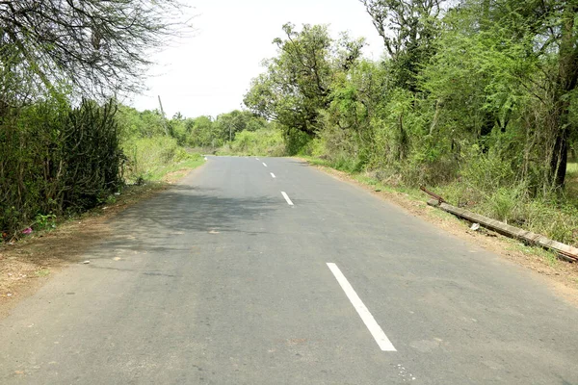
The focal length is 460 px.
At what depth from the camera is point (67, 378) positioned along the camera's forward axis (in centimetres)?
346

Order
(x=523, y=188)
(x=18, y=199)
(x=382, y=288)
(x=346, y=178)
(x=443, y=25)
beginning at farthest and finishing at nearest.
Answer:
(x=346, y=178)
(x=443, y=25)
(x=523, y=188)
(x=18, y=199)
(x=382, y=288)

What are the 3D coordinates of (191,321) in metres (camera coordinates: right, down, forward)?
(-0.97, 1.28, 4.55)

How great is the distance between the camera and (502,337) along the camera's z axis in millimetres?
4488

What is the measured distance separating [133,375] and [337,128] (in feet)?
82.3

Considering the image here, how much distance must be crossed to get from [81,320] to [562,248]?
24.9ft

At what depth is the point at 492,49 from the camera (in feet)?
37.7

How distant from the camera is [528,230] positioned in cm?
963

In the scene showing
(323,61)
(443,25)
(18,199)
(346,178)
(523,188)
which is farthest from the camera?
(323,61)

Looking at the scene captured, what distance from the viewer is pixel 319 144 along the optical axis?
36031mm

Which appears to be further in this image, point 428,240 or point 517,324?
point 428,240

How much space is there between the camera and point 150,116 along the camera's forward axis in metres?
54.5

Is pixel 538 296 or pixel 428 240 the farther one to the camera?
pixel 428 240

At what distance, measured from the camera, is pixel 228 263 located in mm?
6652

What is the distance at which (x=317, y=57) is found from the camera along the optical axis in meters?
34.0

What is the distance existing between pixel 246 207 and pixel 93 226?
150 inches

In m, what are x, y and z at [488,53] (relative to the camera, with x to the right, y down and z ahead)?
(5.07, -3.53, 11.68)

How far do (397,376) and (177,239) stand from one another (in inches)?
211

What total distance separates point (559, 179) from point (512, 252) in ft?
16.7

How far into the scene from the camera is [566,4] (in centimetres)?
1062

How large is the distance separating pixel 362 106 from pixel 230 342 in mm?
20511

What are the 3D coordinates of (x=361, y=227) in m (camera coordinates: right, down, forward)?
(1.53, 0.74, 9.69)

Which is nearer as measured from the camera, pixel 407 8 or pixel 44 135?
pixel 44 135
